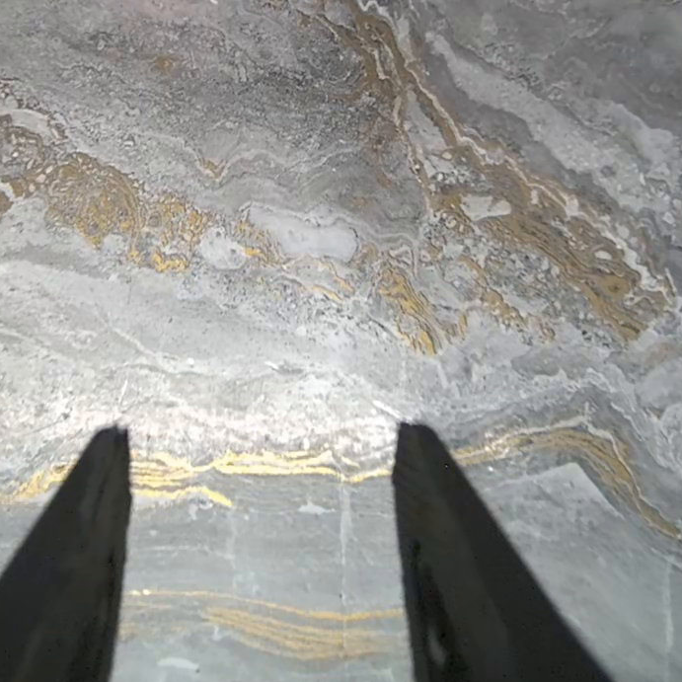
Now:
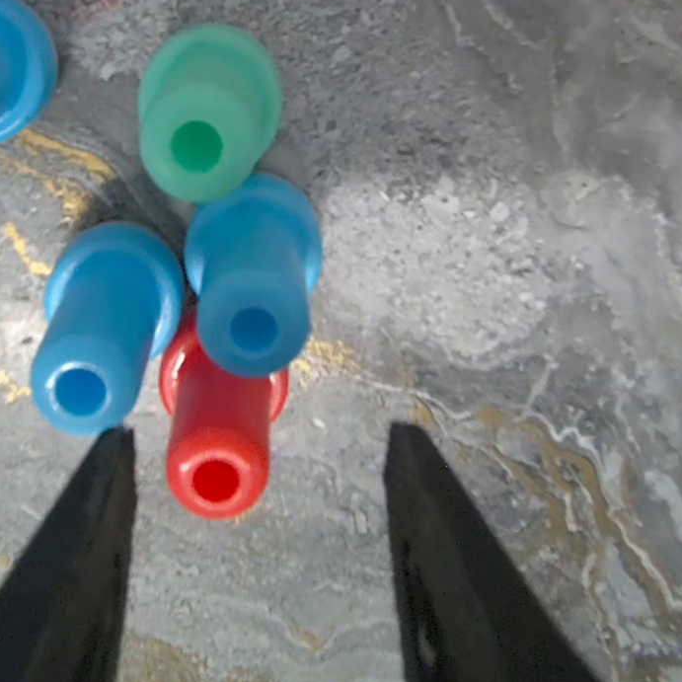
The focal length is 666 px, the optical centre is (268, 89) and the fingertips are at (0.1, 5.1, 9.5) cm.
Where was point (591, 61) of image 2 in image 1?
out of view
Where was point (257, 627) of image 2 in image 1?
[177, 157]
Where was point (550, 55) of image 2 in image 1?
out of view
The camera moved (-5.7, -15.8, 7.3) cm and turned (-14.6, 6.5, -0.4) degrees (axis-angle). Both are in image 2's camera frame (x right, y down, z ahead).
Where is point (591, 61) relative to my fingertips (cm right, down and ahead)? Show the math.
Same point in image 1: out of view, so can't triangulate
Depth ≈ 13.2 cm
Right of the camera = (x - centre x) · depth / focal length = (591 - 268) · 13.2 / 666 = 6.4 cm
Down from the camera = (y - centre y) · depth / focal length = (61 - 89) · 13.2 / 666 = -0.6 cm
From the fingertips = (right, down, depth) - fingertips = (6.4, -0.6, 13.2) - (0.1, 5.1, 9.5) = (6.3, -5.7, 3.7) cm
Between the fingers? no
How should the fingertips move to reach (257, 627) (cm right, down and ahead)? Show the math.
Same point in image 1: (177, 157)
Lens distortion: small
Corrected for the turn = (177, 157) rotated by (14.6, -6.5, 0.4) degrees = (97, -15)
Disparity in y = -15 - 627 = -642 px
Pixels from centre = -15 - 89 = -104 px
Depth = (focal length · move down - pixels from centre · move ahead) / disparity = (666 · (-15.8) - (-104) · 7.3) / (-642) = (-10522.8 - (-759.2)) / (-642) = -9763.6 / (-642) = 15.2 cm
Right of the camera ≈ -0.3 cm
Down from the camera ≈ 11.5 cm
From the fingertips = (right, down, depth) - fingertips = (-0.3, 11.5, 15.2) - (0.1, 5.1, 9.5) = (-0.4, 6.4, 5.7) cm
Between the fingers? no
